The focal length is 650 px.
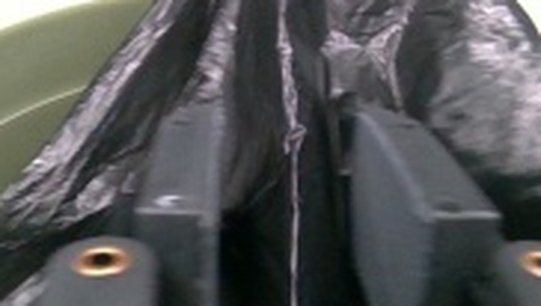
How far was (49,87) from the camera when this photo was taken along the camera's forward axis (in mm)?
189

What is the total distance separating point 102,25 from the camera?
18.7 centimetres

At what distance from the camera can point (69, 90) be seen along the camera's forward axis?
0.193 metres

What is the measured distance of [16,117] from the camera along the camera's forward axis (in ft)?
0.608

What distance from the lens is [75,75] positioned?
192 mm
